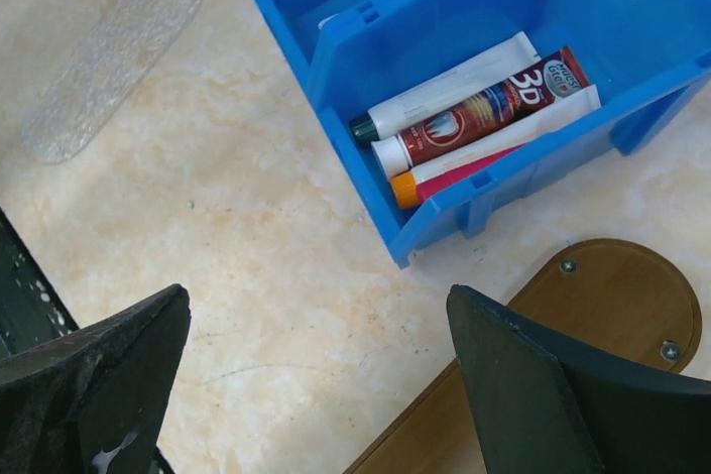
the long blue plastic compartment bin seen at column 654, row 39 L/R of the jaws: right
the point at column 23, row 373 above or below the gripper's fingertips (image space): below
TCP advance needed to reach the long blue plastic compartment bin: 20 cm
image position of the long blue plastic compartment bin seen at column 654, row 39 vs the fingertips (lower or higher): higher
